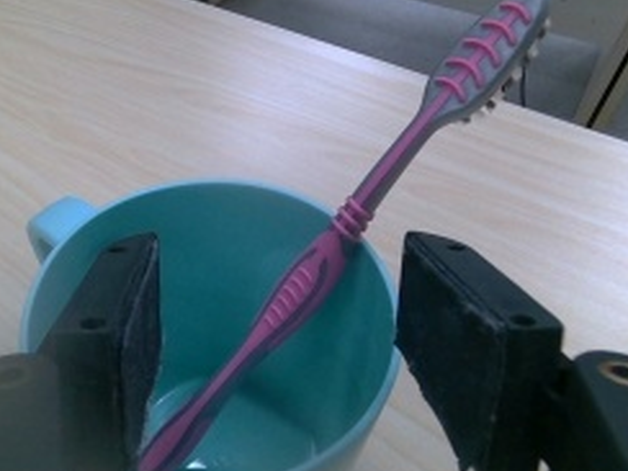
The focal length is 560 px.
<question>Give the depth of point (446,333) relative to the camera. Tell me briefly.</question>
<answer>Estimated at 8.7 cm.</answer>
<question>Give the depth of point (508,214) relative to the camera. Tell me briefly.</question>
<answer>Estimated at 30.7 cm.</answer>
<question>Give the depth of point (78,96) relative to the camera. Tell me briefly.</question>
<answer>Estimated at 35.1 cm.</answer>
